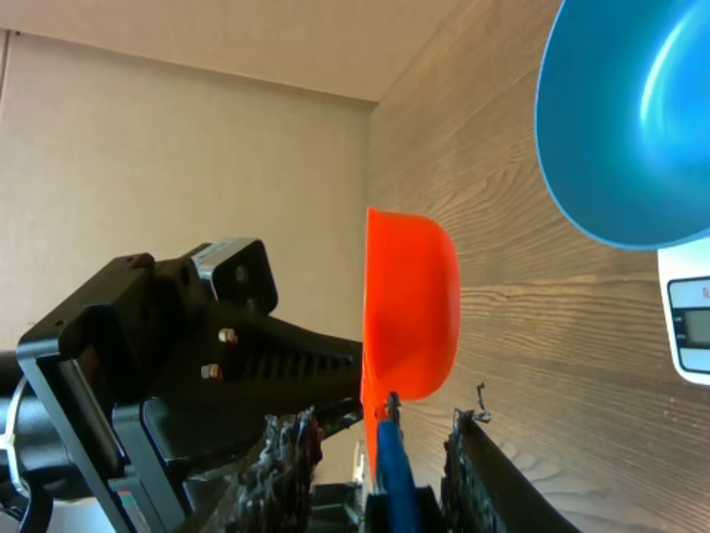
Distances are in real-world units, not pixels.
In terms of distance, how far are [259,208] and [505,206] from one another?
52.8 cm

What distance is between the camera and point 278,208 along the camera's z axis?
0.916 meters

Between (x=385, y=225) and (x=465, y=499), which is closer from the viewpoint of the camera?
(x=465, y=499)

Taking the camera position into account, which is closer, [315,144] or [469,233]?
[469,233]

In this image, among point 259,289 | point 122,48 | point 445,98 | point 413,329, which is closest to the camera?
point 413,329

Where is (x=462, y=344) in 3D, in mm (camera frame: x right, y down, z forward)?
(130, 93, 572)

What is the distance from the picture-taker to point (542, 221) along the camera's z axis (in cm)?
43.7

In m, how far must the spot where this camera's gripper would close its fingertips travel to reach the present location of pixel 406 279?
0.056

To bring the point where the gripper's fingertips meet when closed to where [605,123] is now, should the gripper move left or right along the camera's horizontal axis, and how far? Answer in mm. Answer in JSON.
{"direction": "right", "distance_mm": 148}

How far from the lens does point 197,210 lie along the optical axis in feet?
2.848

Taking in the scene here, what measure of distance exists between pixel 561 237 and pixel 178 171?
677 mm

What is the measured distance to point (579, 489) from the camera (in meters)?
0.377

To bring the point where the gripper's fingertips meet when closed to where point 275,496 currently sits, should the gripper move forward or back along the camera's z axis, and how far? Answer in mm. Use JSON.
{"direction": "back", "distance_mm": 31}

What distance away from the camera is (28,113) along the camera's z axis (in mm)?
787

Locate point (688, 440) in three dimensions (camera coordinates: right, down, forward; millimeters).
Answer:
(210, 110, 287)

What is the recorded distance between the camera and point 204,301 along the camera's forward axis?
19.4 cm

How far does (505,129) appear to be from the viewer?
19.80 inches

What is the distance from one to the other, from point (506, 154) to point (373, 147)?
19.26 inches

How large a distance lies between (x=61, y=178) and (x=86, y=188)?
38 mm

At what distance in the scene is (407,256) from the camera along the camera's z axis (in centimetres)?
14.4

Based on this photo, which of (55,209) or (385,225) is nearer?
(385,225)

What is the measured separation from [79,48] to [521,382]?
0.851 metres

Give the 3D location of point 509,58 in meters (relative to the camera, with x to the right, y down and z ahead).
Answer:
(0.166, -0.223, 0.503)

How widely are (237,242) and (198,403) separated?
0.110 metres

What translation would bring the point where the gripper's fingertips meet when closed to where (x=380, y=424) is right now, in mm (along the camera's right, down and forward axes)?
(0, -1, 8)

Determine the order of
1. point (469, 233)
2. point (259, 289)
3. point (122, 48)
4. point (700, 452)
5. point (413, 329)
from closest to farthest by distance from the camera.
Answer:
point (413, 329), point (259, 289), point (700, 452), point (469, 233), point (122, 48)

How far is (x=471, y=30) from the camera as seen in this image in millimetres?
589
